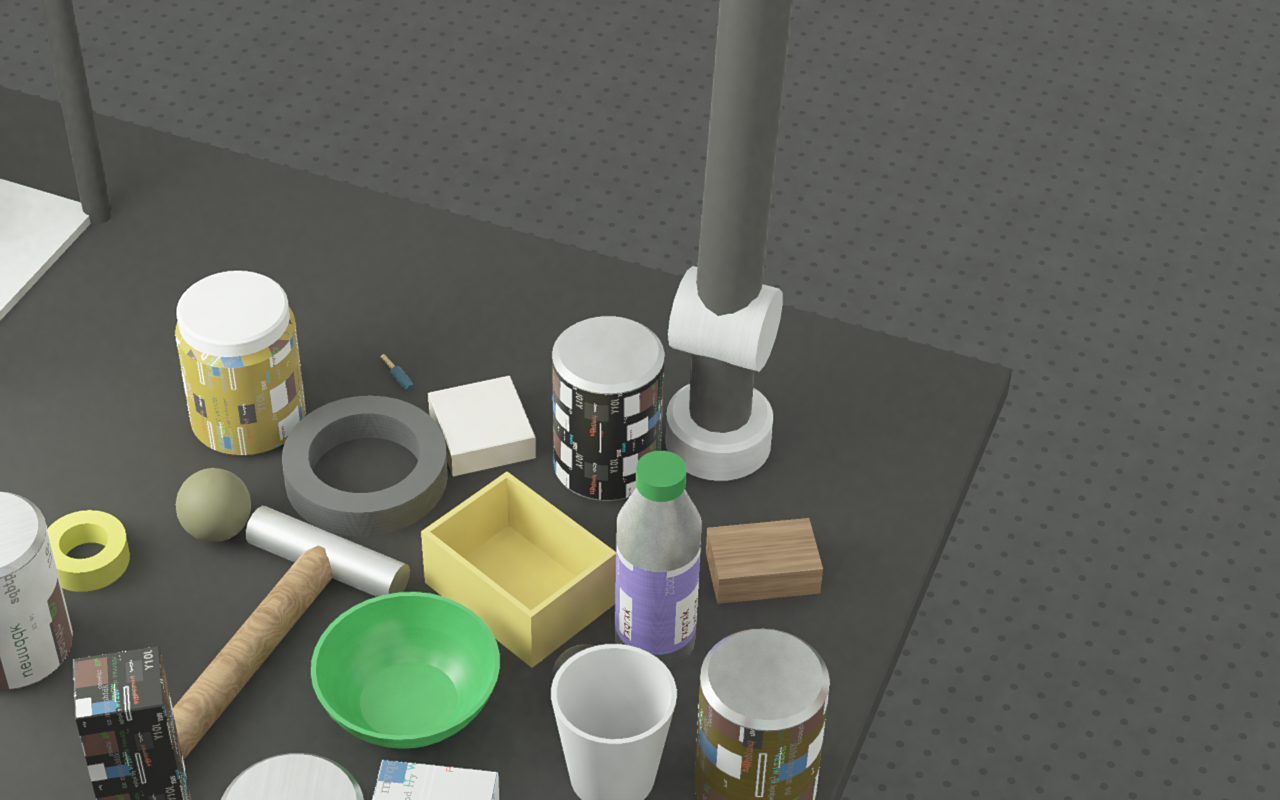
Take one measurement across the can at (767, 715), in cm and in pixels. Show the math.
Physical size: about 7.2 cm
Edges: (698, 712), (824, 719)
Size in pixels = sqrt((824 - 698)^2 + (719 - 712)^2) = 126 px
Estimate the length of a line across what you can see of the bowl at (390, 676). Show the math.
Physical size: about 11.2 cm
Edges: (326, 709), (488, 627)
Size in pixels = sqrt((488 - 326)^2 + (709 - 627)^2) = 182 px
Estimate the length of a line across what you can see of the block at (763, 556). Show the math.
Physical size: about 5.0 cm
Edges: (760, 523), (768, 598)
Size in pixels = sqrt((768 - 760)^2 + (598 - 523)^2) = 75 px
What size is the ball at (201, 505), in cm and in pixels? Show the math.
Physical size: about 4.8 cm
Edges: (176, 505), (250, 505)
Size in pixels = 250 - 176 = 74 px
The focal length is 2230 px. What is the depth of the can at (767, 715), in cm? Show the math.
Distance = focal length * physical size / size in pixels = 2230 * 7.2 / 126 = 127.4 cm
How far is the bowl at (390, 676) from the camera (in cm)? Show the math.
Distance = focal length * physical size / size in pixels = 2230 * 11.2 / 182 = 137.2 cm
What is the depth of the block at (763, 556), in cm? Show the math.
Distance = focal length * physical size / size in pixels = 2230 * 5.0 / 75 = 148.7 cm
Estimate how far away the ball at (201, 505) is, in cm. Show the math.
Distance = focal length * physical size / size in pixels = 2230 * 4.8 / 74 = 144.6 cm
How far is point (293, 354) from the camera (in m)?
1.511
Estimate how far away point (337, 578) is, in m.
1.451
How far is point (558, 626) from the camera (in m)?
1.412
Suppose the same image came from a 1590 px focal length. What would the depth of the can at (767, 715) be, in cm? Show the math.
Distance = focal length * physical size / size in pixels = 1590 * 7.2 / 126 = 90.9 cm
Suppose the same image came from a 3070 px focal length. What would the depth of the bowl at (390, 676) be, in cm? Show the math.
Distance = focal length * physical size / size in pixels = 3070 * 11.2 / 182 = 188.9 cm
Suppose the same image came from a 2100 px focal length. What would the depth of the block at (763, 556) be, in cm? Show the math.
Distance = focal length * physical size / size in pixels = 2100 * 5.0 / 75 = 140.0 cm
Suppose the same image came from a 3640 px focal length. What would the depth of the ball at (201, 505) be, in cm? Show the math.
Distance = focal length * physical size / size in pixels = 3640 * 4.8 / 74 = 236.1 cm
